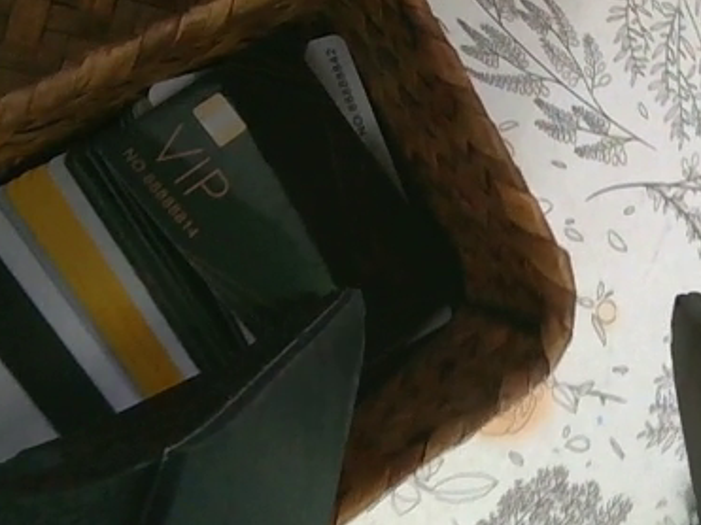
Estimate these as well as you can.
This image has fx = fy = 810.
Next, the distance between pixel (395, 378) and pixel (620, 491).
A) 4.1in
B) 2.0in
A
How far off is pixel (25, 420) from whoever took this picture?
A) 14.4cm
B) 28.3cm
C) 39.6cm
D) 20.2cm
D
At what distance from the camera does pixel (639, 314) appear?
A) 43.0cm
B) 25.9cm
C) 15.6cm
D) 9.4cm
B
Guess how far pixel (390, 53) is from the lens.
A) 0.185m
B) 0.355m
A
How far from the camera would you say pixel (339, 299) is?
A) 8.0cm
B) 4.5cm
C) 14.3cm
C
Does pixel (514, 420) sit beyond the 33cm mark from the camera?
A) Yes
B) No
B
